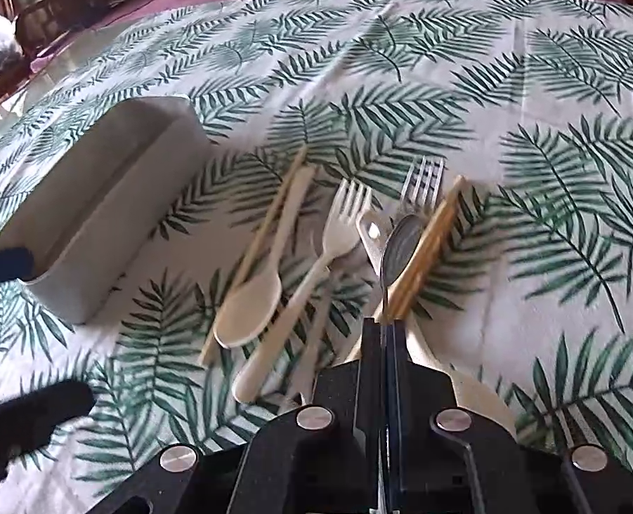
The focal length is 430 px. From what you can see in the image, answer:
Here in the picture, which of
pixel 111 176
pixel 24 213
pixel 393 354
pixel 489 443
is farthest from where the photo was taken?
pixel 111 176

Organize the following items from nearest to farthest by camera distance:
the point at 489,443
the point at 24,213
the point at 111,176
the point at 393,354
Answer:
the point at 489,443, the point at 393,354, the point at 24,213, the point at 111,176

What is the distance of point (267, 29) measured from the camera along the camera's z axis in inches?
21.34

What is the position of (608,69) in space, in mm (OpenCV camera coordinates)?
(288, -188, 330)

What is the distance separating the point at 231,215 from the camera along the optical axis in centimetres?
31.8

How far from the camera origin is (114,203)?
11.33 inches

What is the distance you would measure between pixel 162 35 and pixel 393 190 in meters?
0.609

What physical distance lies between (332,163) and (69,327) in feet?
0.795

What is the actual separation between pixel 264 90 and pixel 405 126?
0.563 ft

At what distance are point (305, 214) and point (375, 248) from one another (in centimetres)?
6.6

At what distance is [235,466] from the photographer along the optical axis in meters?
0.079

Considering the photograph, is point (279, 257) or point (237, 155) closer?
point (279, 257)

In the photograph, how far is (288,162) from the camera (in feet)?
1.116

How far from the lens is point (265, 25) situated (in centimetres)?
55.7

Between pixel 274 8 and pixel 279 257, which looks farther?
pixel 274 8

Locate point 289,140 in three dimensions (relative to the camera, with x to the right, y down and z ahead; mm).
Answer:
(-25, -98, 359)

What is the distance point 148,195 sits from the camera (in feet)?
1.040

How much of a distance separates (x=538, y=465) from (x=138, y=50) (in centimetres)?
78.3

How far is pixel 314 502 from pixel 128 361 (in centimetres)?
22.6

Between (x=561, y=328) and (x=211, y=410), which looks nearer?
(x=561, y=328)

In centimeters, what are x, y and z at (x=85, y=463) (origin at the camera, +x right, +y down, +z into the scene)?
(-14.8, 12.8, 21.9)

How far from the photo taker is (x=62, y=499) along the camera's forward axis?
0.675 ft

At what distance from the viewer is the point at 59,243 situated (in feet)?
1.169
